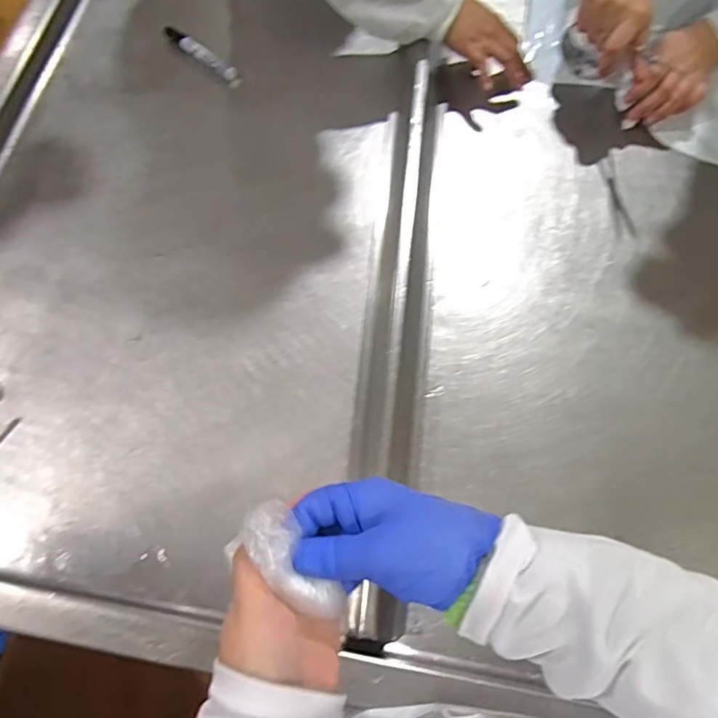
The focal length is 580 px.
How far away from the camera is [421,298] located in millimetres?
634

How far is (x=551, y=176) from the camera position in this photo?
0.721 meters

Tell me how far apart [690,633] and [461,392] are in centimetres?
35.5

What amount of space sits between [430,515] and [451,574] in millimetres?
33

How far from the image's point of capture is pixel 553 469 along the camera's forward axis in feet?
1.911

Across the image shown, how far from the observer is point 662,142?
2.395 feet

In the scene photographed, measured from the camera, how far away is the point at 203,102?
774 millimetres

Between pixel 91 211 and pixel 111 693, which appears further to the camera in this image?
pixel 111 693

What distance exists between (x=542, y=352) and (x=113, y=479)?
0.470m

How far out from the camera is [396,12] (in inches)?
27.80

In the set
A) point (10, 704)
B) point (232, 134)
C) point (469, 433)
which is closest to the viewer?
point (469, 433)

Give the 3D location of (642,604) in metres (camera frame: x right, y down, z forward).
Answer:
(0.135, 0.117, 0.275)

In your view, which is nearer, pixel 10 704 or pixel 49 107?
pixel 49 107

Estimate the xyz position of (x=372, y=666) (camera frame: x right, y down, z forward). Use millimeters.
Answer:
(11, 256, 478)

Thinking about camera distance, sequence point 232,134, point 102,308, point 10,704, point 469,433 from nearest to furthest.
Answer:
1. point 469,433
2. point 102,308
3. point 232,134
4. point 10,704

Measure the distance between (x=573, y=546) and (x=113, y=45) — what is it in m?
0.869

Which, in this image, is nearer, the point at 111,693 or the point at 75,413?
the point at 75,413

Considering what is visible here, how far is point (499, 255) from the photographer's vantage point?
0.675 m

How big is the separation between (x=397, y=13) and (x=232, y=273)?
14.96 inches

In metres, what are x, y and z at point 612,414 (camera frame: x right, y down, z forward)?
(0.263, 0.058, 0.597)

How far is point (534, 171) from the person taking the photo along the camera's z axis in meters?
0.725

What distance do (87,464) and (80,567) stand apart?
3.91 inches

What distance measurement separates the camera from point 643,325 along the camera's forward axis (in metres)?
0.633
